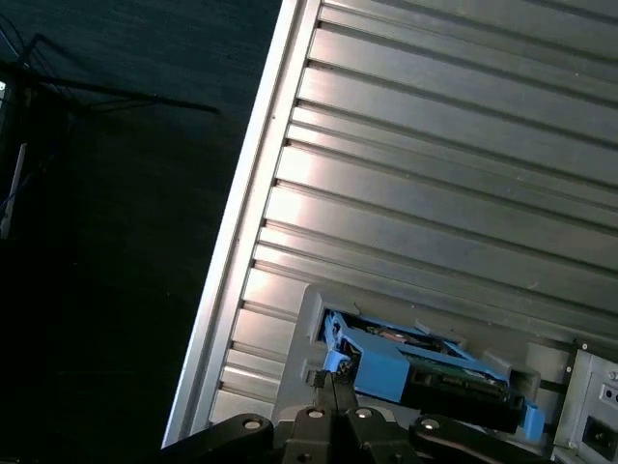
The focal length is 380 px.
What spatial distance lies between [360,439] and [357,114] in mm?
312

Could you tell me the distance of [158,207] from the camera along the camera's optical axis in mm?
1148

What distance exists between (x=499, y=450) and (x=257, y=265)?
0.932 feet

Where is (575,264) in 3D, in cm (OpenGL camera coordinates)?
(25.3, -2.7, -35.9)

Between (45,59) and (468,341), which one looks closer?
(468,341)

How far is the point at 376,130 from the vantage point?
359 millimetres

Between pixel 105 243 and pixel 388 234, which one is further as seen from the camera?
pixel 105 243

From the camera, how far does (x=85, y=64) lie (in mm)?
1169

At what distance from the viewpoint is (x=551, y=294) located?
357mm

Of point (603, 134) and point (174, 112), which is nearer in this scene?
point (603, 134)

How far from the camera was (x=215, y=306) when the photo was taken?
357 millimetres

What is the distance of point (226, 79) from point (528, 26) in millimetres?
962

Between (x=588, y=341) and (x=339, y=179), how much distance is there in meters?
0.273

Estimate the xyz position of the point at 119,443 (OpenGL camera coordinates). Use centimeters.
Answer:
(-57.3, -62.6, -114.3)

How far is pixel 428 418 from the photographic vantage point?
0.363 feet

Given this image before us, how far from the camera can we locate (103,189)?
45.29 inches

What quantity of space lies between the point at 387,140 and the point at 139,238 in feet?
3.238

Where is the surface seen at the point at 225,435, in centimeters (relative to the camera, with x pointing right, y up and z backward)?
(-2.2, -5.1, -9.8)

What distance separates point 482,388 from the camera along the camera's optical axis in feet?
0.675

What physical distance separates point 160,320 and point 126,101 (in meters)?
0.672

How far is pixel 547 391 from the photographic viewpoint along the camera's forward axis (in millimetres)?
357
